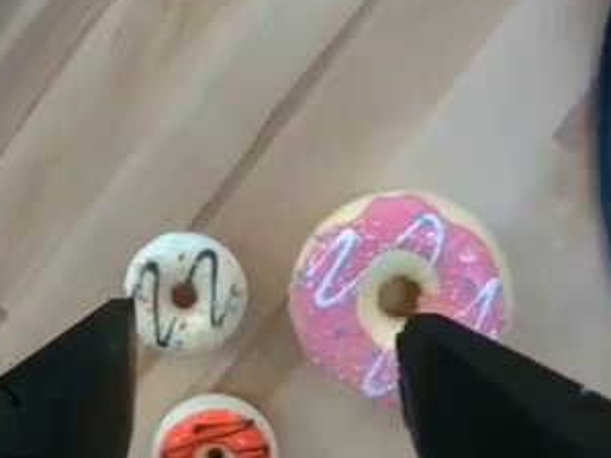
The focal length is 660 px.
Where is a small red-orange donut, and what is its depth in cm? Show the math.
Pixel: (215, 442)
Opposite edges: (154, 454), (276, 454)
Apparent size = 276 − 154 = 122 px
Actual size ≈ 4.9 cm
Distance = focal length × actual size ÷ apparent size = 660 × 4.9 ÷ 122 = 26.5 cm
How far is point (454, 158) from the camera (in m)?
0.264
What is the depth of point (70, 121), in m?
0.273
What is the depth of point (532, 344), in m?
0.268
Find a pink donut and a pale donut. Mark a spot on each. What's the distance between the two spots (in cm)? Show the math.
Pink donut: pixel (401, 248), depth ≈ 24.2 cm
Pale donut: pixel (189, 322), depth ≈ 26.0 cm
Difference across the image ≈ 8.4 cm
Depth difference = 26.0 − 24.2 = 1.8 cm
Total distance = √(difference across the image² + depth difference²) = √(8.4² + 1.8²) = 8.6 cm
